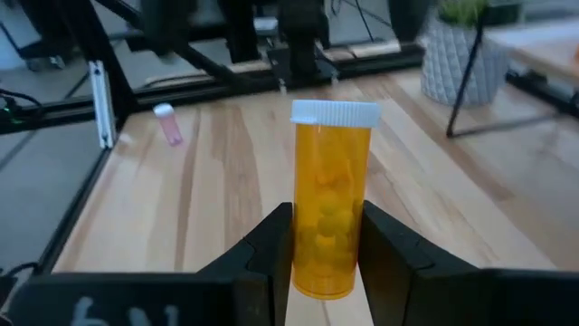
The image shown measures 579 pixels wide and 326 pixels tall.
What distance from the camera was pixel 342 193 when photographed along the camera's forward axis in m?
0.09

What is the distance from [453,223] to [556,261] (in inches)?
3.59

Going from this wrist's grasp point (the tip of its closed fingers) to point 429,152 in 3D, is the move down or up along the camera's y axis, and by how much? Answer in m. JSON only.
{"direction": "up", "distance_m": 0.035}

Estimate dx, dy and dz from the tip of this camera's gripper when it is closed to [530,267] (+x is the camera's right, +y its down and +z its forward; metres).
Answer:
(0.213, 0.079, 0.165)

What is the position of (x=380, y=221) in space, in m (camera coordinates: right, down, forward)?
(0.025, 0.017, 0.086)

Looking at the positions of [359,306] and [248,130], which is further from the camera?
[248,130]

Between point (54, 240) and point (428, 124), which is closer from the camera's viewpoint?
point (54, 240)

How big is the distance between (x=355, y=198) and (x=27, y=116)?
0.74 m

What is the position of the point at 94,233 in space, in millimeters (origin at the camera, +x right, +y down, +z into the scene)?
(-240, 83, 349)

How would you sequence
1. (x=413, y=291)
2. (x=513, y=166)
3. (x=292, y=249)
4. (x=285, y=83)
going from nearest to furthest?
1. (x=413, y=291)
2. (x=292, y=249)
3. (x=513, y=166)
4. (x=285, y=83)

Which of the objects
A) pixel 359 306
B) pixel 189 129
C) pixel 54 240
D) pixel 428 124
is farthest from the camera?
pixel 189 129

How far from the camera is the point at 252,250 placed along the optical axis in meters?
0.07

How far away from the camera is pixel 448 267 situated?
0.198 ft

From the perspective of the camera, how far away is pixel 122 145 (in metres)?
0.49

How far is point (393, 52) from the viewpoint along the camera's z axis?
2.209ft

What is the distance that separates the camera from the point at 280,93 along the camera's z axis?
59.3 cm

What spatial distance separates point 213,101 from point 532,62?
0.50 meters

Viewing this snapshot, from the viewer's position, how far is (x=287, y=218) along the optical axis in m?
0.09

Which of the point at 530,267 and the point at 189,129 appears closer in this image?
the point at 530,267

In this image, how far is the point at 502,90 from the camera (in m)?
0.53

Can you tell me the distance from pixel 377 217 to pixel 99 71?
0.58 meters

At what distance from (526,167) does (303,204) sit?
1.357 ft

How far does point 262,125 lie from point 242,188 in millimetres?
156

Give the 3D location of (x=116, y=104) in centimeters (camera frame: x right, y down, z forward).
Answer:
(-33.7, -11.3, 55.0)

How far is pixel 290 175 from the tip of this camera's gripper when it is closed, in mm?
294

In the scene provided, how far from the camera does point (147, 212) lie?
36.9 centimetres

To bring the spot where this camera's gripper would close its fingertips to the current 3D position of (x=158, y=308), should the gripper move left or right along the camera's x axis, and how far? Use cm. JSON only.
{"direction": "left", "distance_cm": 2.6}
